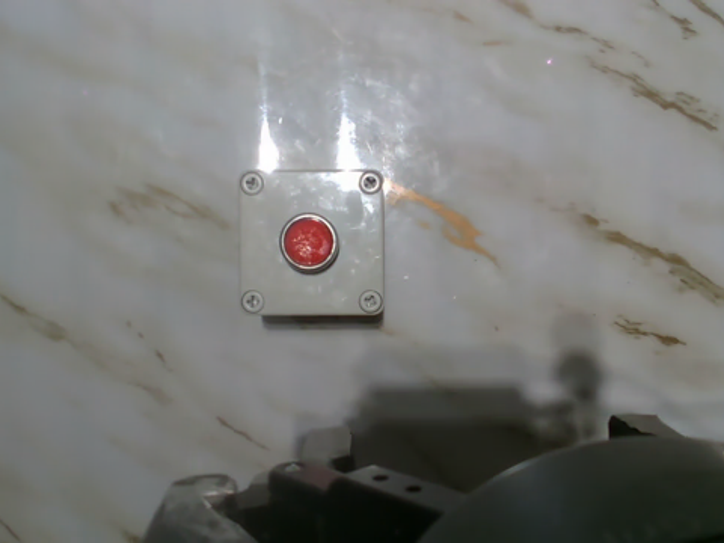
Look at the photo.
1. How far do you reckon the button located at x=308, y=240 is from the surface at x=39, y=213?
It comes to 7.7 inches.
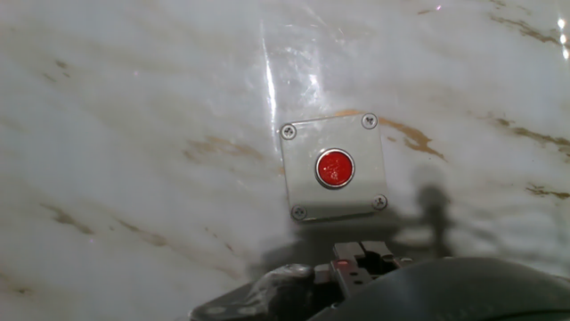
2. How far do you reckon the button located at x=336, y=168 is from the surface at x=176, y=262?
It comes to 7.6 inches.
